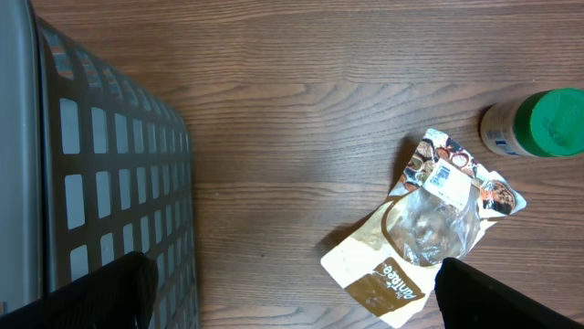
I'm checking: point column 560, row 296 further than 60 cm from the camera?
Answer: no
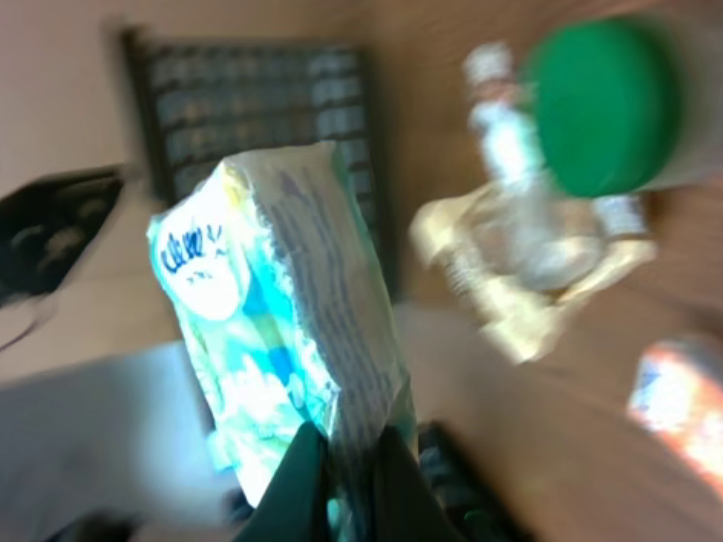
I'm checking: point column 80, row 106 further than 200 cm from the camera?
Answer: no
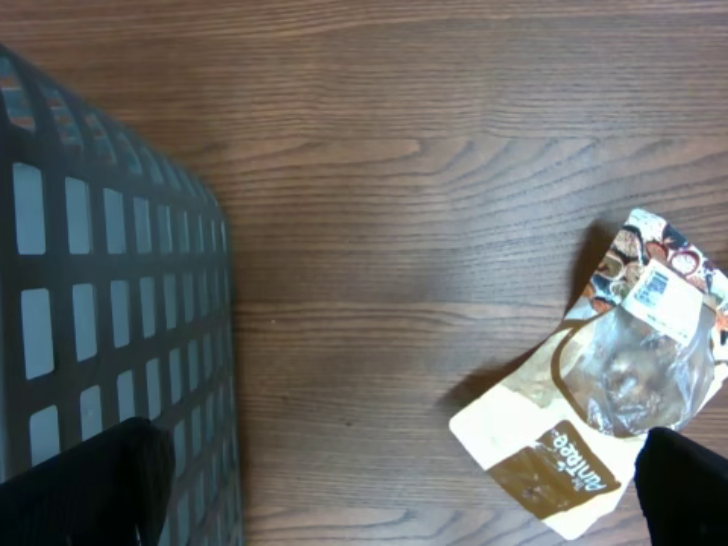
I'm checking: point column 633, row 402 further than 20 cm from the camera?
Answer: yes
